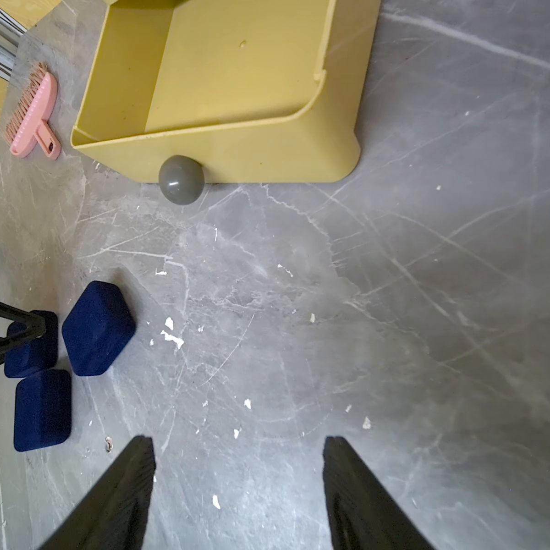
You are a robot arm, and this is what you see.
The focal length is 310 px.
Aim at the grey knob at <182, 176> image vertical direction ... up
the grey knob at <182, 176> lateral offset from the gripper axis ... 3 centimetres left
forward reach from the jaw tips to the grey knob at <182, 176> ... 13 centimetres
